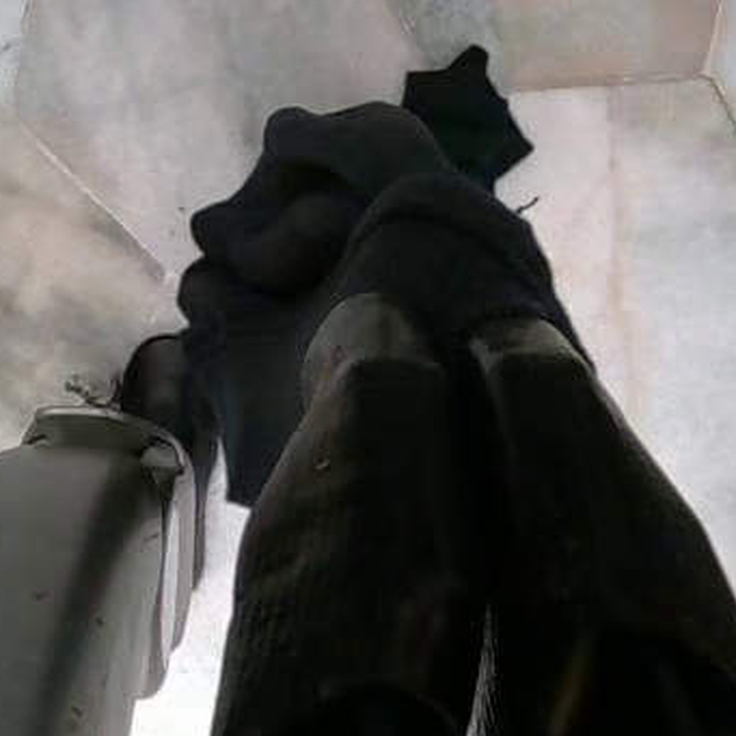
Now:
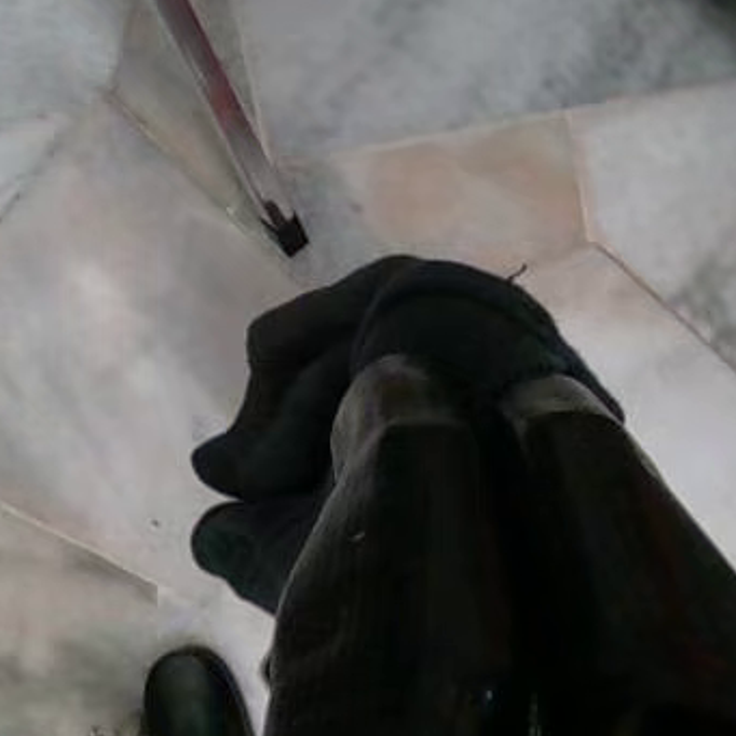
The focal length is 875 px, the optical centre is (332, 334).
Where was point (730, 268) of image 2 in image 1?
out of view
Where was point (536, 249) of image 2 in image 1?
[648, 62]
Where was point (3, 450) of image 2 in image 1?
[51, 87]
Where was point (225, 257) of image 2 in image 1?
out of view
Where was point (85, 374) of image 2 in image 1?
[153, 37]
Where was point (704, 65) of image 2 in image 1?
out of view
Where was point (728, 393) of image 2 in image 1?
out of view
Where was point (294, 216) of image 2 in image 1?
out of view
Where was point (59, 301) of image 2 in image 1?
out of view
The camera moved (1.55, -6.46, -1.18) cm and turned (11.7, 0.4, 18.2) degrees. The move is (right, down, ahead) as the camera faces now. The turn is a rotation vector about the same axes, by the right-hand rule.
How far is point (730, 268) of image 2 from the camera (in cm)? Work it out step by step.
Same point in image 1: out of view, so can't triangulate
Depth ≈ 73.4 cm
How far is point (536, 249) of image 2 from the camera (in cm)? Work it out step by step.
Same point in image 1: (648, 62)
Lens distortion: small
Corrected for the turn = (648, 62) rotated by (-11.7, -0.4, -18.2) degrees = (557, 168)
Disparity in y = 168 − 249 = -81 px
Pixels from centre = 168 − 334 = -166 px
Depth = (focal length × move down − pixels from centre × move ahead) ÷ disparity = (875 × (-6.46) − (-166) × (-1.18)) ÷ (-81) = (-5652.5 − 195.88) ÷ (-81) = -5848.38 ÷ (-81) = 72.2 cm
